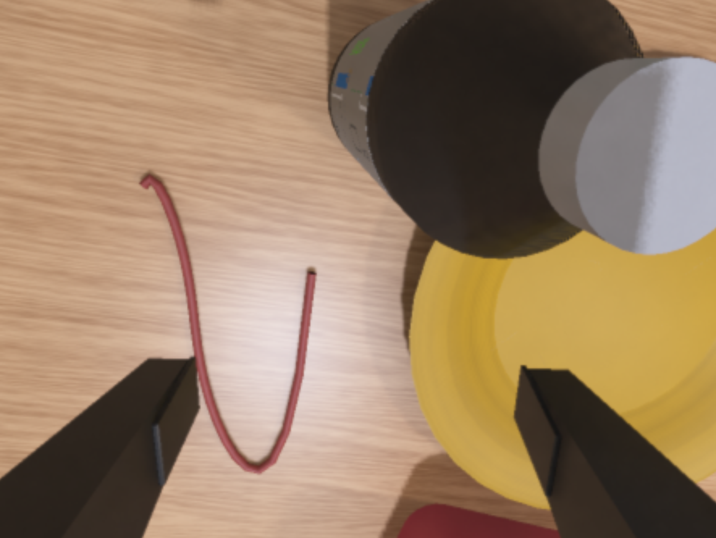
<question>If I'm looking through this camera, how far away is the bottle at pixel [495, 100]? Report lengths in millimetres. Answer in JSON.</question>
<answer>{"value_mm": 113}</answer>
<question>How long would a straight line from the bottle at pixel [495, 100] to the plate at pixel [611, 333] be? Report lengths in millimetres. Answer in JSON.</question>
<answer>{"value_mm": 249}</answer>
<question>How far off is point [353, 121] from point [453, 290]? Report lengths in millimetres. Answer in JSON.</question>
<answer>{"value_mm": 129}</answer>
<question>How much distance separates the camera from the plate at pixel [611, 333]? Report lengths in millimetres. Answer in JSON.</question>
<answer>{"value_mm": 324}</answer>
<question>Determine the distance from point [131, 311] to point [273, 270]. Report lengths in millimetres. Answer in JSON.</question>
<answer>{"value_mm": 72}</answer>
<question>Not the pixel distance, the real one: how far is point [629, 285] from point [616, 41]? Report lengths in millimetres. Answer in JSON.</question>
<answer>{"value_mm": 228}</answer>
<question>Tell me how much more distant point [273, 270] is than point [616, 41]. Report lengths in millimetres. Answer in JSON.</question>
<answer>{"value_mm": 173}</answer>
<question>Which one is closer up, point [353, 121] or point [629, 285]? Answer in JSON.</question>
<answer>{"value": "point [353, 121]"}</answer>
